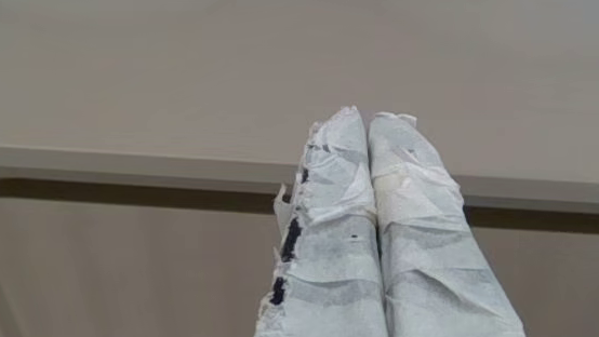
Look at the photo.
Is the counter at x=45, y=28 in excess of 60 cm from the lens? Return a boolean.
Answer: false
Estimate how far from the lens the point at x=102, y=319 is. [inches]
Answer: 17.9 in
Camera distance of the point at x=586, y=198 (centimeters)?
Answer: 36.8 cm
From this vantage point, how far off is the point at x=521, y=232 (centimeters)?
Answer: 38.3 cm
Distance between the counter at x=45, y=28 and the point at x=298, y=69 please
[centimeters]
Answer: 16.0 cm
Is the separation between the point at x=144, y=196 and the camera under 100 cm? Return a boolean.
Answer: true
